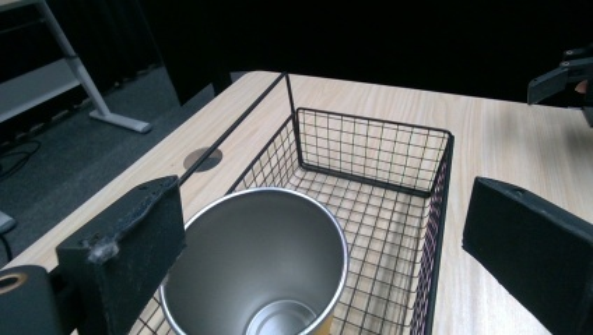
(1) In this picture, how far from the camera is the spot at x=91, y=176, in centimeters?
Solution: ~144.2 cm
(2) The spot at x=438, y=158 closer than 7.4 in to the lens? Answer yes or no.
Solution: No
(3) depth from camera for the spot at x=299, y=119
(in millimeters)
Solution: ~431 mm
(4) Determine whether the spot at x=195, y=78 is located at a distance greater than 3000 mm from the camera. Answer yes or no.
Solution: No
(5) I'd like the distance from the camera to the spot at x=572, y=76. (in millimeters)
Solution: ~308 mm
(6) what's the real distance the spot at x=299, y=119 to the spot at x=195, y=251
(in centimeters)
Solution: ~29.4 cm
